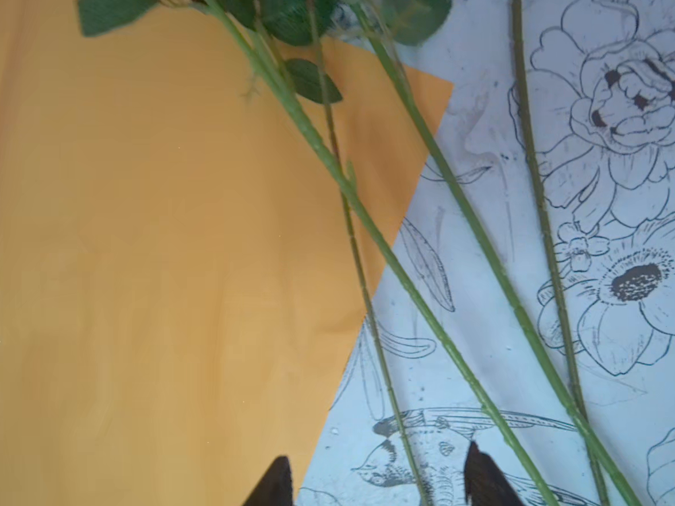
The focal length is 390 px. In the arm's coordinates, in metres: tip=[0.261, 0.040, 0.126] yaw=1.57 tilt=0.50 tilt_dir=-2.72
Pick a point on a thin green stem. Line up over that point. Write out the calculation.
Thin green stem: pixel (524, 124)
Where the gripper would land: (422, 354)
Gap right in the image: about 0.051 m
Gap up in the image: about 0.109 m
Image right, in the arm's axes = (cos(yaw), sin(yaw)) = (cos(1.57), sin(1.57)) = (0.001, 1.000)
Image up, in the arm's axes = (-sin(yaw), cos(yaw)) = (-1.000, 0.001)
Move = gap right * image right + gap up * image up = 0.051 * (0.001, 1.000) + 0.109 * (-1.000, 0.001) = (-0.109, 0.051) m
Goal = tip + move = (0.261, 0.040) + (-0.109, 0.051) = (0.152, 0.091) m
Length of the move = sqrt((-0.109)^2 + 0.051^2) = 0.120 m
Lined up to begin with (within 0.02 m)? 0.120 >= 0.02, so no
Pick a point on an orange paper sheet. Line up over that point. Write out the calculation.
Orange paper sheet: pixel (100, 306)
Where the gripper would land: (422, 354)
Gap right in the image: about -0.198 m
Gap up in the image: about 0.020 m
Image right, in the arm's axes = (cos(yaw), sin(yaw)) = (cos(1.57), sin(1.57)) = (0.001, 1.000)
Image up, in the arm's axes = (-sin(yaw), cos(yaw)) = (-1.000, 0.001)
Move = gap right * image right + gap up * image up = -0.198 * (0.001, 1.000) + 0.020 * (-1.000, 0.001) = (-0.020, -0.198) m
Goal = tip + move = (0.261, 0.040) + (-0.020, -0.198) = (0.241, -0.158) m
Length of the move = sqrt((-0.020)^2 + (-0.198)^2) = 0.199 m
Lined up to begin with (within 0.02 m)? 0.199 >= 0.02, so no
